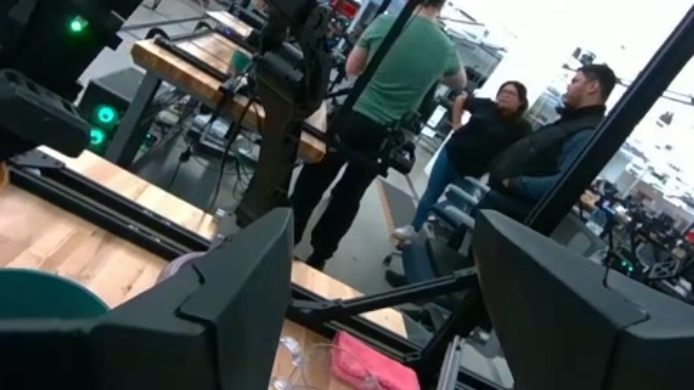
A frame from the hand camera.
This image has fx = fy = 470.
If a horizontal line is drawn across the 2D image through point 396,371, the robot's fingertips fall above it.
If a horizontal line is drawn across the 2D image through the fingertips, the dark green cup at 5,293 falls below it.
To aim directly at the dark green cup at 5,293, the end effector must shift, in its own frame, down.
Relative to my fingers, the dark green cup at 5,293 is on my left.
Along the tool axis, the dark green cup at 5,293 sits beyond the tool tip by 8.2 centimeters.
